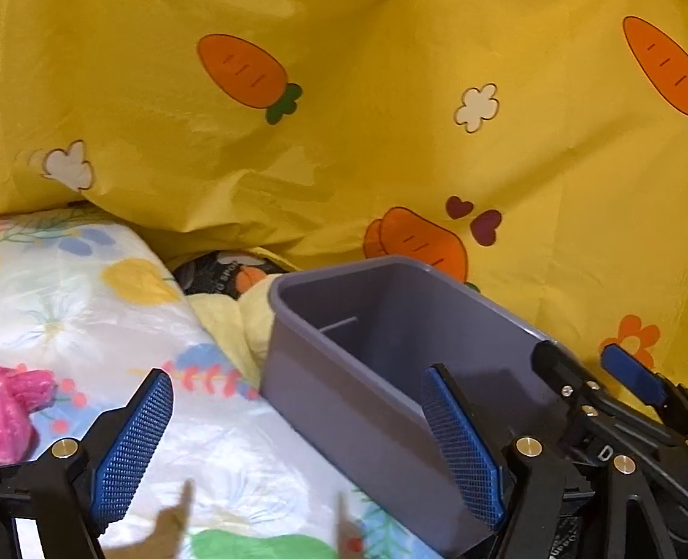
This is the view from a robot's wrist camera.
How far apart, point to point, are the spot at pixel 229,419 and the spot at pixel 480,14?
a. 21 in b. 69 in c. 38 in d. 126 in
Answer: a.
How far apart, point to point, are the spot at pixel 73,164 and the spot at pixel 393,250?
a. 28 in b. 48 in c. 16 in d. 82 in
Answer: c.
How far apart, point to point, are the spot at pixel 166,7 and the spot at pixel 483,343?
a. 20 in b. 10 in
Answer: a.
